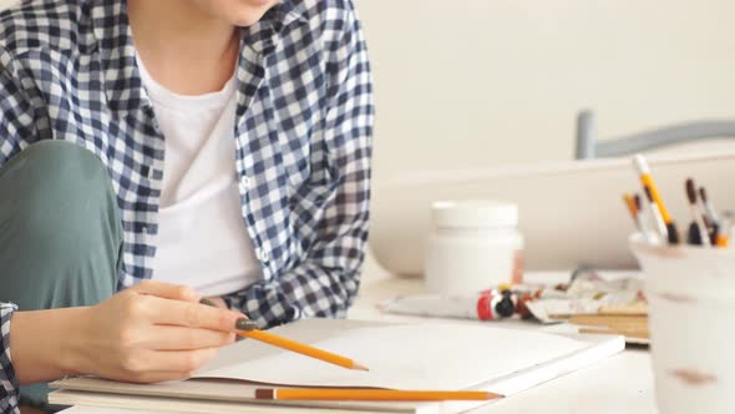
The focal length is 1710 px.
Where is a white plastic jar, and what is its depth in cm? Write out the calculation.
Position in the image: (474, 247)
Opposite edges: (426, 281), (517, 215)
Apparent size = sqrt((517 - 426)^2 + (281 - 215)^2) = 112 px
Actual size: about 11.7 cm
Distance = focal length * actual size / apparent size = 1710 * 11.7 / 112 = 178.6 cm
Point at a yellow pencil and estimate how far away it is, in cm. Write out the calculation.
Position in the image: (365, 395)
Opposite edges: (256, 393), (502, 395)
Apparent size = sqrt((502 - 256)^2 + (395 - 393)^2) = 246 px
Actual size: about 17.0 cm
Distance = focal length * actual size / apparent size = 1710 * 17.0 / 246 = 118.2 cm
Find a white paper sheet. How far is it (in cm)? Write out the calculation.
Position in the image: (393, 357)
Opposite edges: (194, 375), (583, 346)
Apparent size = sqrt((583 - 194)^2 + (375 - 346)^2) = 390 px
Actual size: about 29.6 cm
Distance = focal length * actual size / apparent size = 1710 * 29.6 / 390 = 129.8 cm
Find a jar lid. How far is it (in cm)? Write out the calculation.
Position in the image: (475, 213)
Opposite edges: (432, 212), (517, 215)
Apparent size = sqrt((517 - 432)^2 + (215 - 212)^2) = 85 px
Actual size: about 8.7 cm
Distance = focal length * actual size / apparent size = 1710 * 8.7 / 85 = 175.0 cm
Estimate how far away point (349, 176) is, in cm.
173.3
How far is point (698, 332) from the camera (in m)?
1.069
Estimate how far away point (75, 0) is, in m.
1.646
